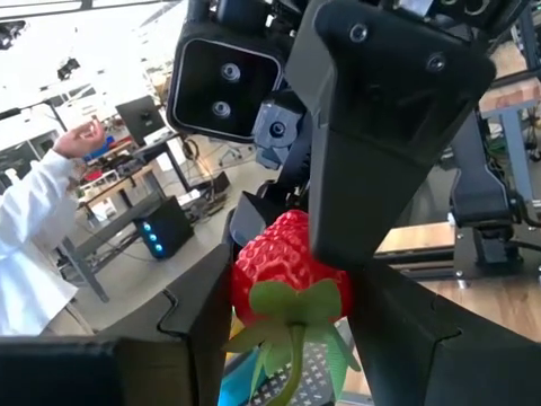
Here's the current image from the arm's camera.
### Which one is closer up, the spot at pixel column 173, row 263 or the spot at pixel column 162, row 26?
the spot at pixel column 173, row 263

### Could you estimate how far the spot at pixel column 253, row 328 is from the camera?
0.09 meters

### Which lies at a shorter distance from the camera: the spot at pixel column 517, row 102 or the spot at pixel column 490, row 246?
the spot at pixel column 490, row 246

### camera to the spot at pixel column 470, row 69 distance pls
0.11 meters

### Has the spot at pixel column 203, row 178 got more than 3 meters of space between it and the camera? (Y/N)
Y

